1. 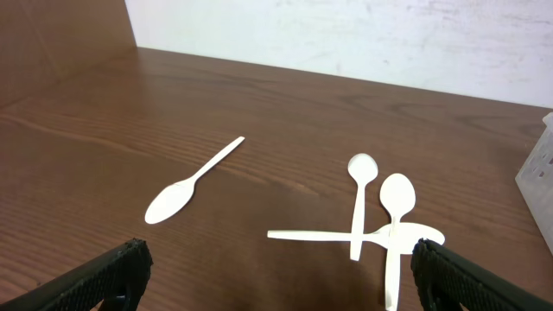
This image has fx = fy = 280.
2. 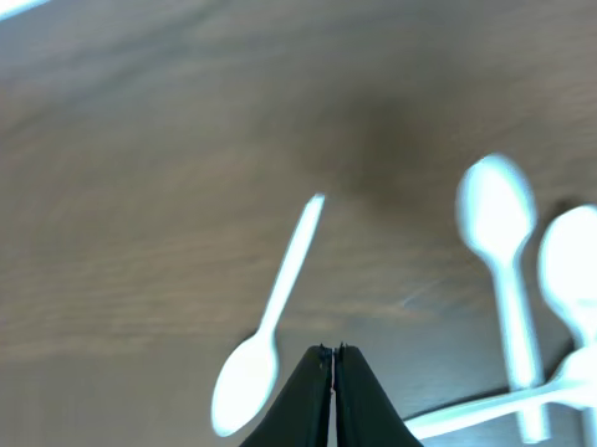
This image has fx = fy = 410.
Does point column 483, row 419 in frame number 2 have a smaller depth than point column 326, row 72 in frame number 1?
Yes
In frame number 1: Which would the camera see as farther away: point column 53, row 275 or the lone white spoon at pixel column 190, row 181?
The lone white spoon at pixel column 190, row 181
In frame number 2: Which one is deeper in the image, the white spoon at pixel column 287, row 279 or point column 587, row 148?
The white spoon at pixel column 287, row 279
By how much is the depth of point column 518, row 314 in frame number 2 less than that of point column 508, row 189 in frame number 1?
108 millimetres
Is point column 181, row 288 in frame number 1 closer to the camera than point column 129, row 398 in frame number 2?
Yes
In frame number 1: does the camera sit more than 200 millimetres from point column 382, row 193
Yes
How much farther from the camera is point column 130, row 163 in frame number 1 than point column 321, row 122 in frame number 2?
55 millimetres
